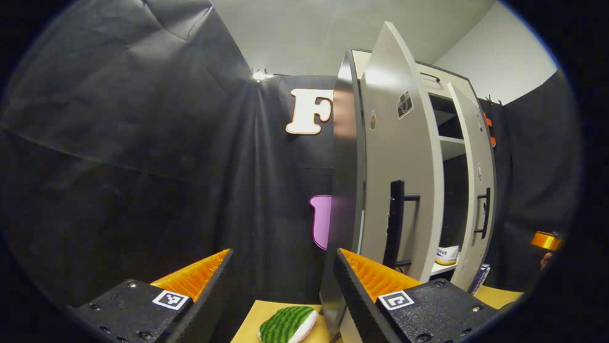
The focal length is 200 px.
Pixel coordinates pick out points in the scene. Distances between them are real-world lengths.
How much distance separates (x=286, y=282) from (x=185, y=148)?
2.494 feet

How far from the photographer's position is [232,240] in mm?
699

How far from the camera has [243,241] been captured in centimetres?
75.3

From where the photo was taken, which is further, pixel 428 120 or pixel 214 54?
pixel 214 54

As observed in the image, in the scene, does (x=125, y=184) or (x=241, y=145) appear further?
(x=241, y=145)

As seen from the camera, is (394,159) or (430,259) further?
(394,159)

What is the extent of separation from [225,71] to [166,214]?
22.99 inches

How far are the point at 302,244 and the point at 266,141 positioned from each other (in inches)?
22.44

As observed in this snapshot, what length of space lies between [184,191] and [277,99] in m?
0.776

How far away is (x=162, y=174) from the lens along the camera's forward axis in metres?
0.340

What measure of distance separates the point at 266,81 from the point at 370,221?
1037mm

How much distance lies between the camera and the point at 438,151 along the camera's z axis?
0.187 meters

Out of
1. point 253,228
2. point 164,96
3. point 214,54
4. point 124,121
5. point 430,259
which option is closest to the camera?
point 430,259

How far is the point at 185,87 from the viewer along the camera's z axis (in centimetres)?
38.0

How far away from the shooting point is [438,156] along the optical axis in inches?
7.31

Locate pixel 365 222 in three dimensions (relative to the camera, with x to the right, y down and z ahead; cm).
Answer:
(12.1, 11.4, 36.6)

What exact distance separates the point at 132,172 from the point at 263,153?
0.680 metres

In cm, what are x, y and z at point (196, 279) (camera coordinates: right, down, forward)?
(-6.2, 7.5, 8.9)

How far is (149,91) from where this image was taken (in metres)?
0.265

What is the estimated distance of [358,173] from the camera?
1.240ft

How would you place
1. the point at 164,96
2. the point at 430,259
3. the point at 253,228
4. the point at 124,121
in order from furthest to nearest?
1. the point at 253,228
2. the point at 164,96
3. the point at 124,121
4. the point at 430,259

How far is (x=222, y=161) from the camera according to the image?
637 mm

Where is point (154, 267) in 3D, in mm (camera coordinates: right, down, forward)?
(-309, 239, 281)
